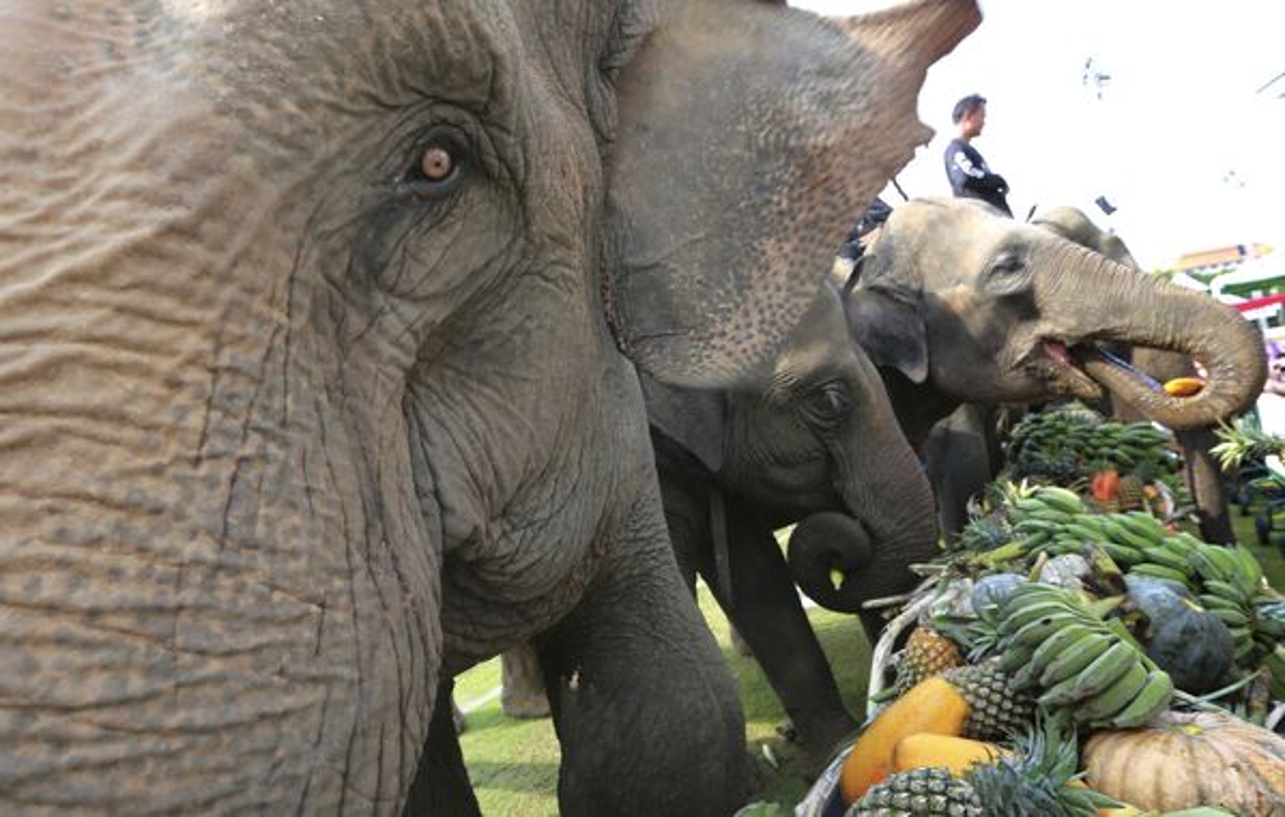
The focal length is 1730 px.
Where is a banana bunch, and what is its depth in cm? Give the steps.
Pixel: (1105, 532)
Edges: (1011, 510), (1193, 566)
Span in pixels = √((1193 - 1011)² + (566 - 510)²) = 190 px
Real span ≈ 43.5 cm
Depth = focal length · real span / span in pixels = 1730 · 43.5 / 190 = 396.1 cm
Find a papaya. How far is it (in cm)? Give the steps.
Pixel: (897, 727)
Edges: (839, 785), (955, 689)
Span in pixels = √((955 - 839)² + (785 - 689)²) = 151 px
Real span ≈ 28.1 cm
Depth = focal length · real span / span in pixels = 1730 · 28.1 / 151 = 321.9 cm
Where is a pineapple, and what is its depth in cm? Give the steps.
Pixel: (991, 701)
Edges: (959, 667), (1019, 732)
Span in pixels = √((1019 - 959)² + (732 - 667)²) = 88 px
Real span ≈ 16.4 cm
Depth = focal length · real span / span in pixels = 1730 · 16.4 / 88 = 322.4 cm
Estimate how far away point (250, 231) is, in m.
2.31
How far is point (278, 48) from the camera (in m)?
2.34
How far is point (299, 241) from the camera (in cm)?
234.3
